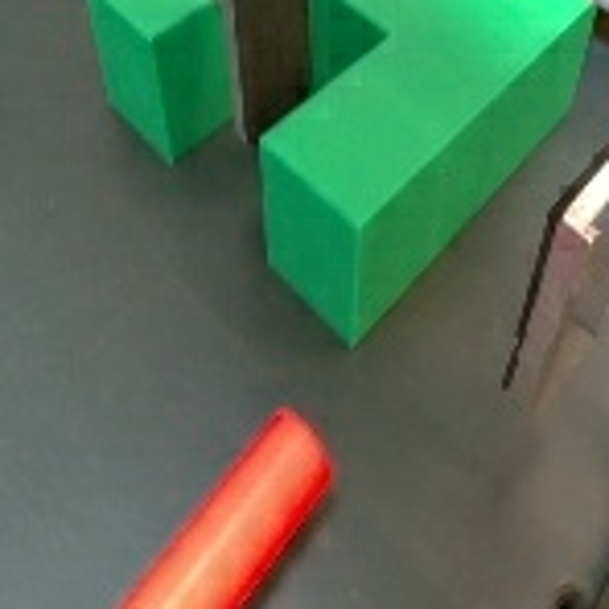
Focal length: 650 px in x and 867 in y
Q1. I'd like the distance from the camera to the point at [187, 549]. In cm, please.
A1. 11.0 centimeters.

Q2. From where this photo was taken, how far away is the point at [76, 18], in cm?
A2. 22.2 centimeters.

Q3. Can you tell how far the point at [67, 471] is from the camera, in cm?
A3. 13.7 centimeters.

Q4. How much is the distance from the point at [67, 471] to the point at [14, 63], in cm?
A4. 11.6 centimeters.

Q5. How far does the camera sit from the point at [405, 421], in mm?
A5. 142 millimeters.

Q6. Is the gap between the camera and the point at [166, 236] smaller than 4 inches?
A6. No.

